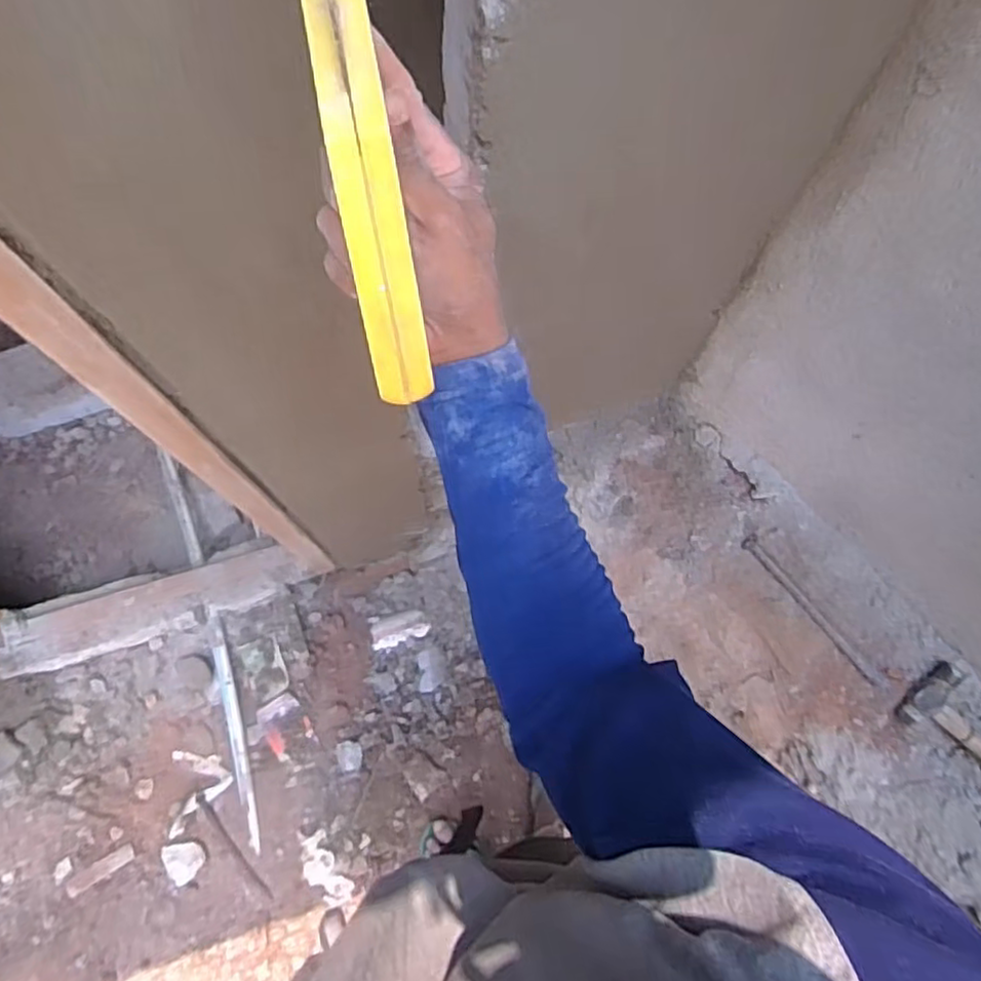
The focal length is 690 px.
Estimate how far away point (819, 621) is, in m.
0.922
